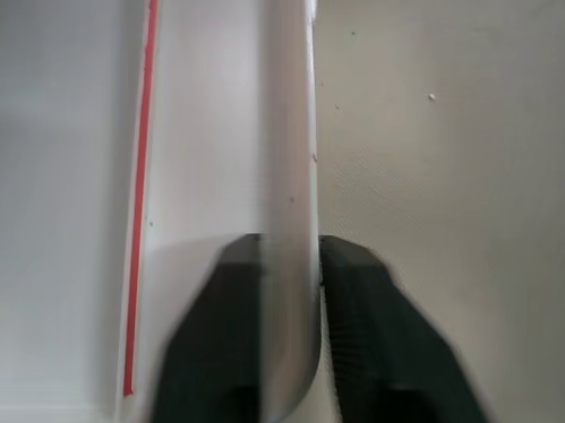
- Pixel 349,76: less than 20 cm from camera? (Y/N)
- Y
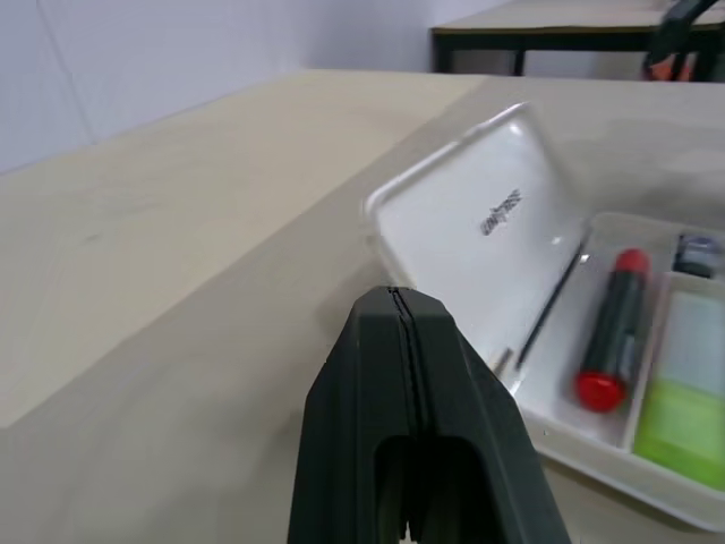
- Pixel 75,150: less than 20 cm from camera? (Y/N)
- N
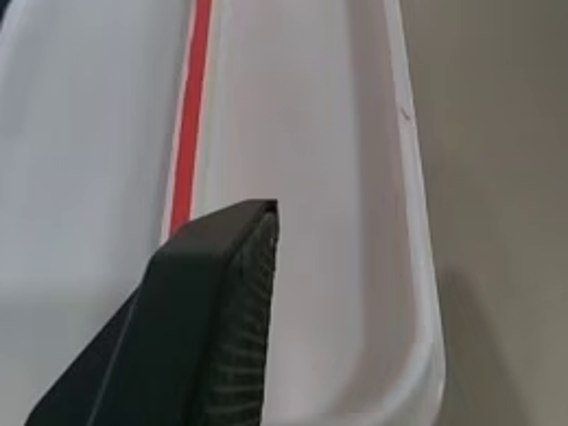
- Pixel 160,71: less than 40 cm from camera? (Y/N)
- Y
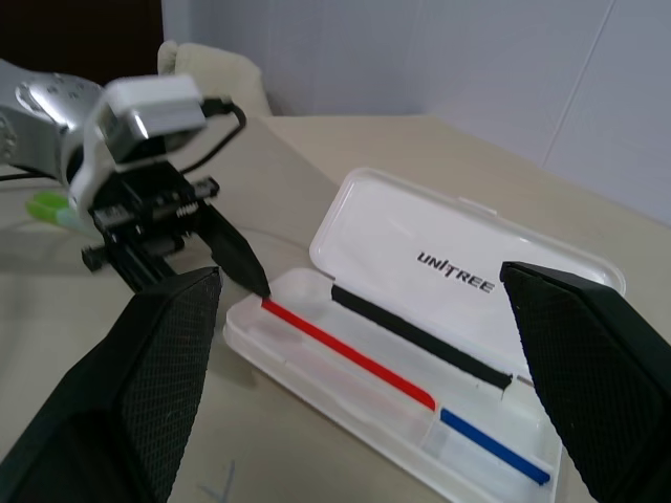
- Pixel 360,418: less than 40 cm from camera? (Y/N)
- Y
